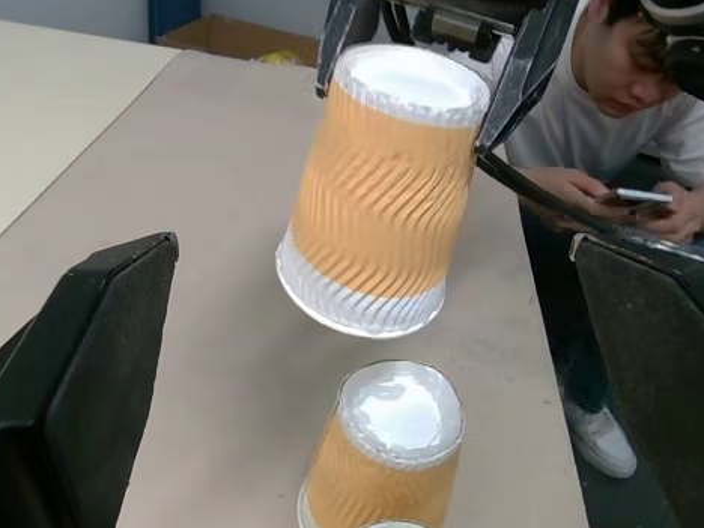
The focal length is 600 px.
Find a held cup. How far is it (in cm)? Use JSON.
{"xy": [379, 190], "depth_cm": 19.9}
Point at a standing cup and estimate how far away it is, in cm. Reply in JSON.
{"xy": [382, 449], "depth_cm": 21.8}
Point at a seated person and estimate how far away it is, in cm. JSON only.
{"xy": [626, 139], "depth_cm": 95.1}
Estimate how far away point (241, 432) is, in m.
0.306
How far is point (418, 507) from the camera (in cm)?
23.5
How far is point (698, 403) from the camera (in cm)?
7.0
